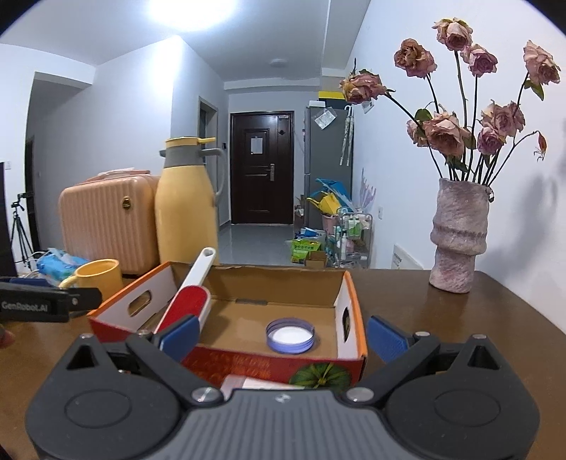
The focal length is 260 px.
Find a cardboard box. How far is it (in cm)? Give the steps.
Location: (315, 259)
Edge pixels: (305, 259), (327, 259)
Apparent span = 327 − 305 = 22 px
True span ≈ 19.0 cm
Depth = focal length × true span ÷ apparent span = 260 × 19.0 ÷ 22 = 224.5 cm
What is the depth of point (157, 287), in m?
0.427
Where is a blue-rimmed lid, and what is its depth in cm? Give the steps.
Location: (289, 336)
Edge pixels: (266, 335), (314, 335)
Apparent span = 314 − 266 = 48 px
True span ≈ 6.8 cm
Depth = focal length × true span ÷ apparent span = 260 × 6.8 ÷ 48 = 36.8 cm
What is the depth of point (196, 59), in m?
2.691
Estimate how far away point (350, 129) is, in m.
2.742
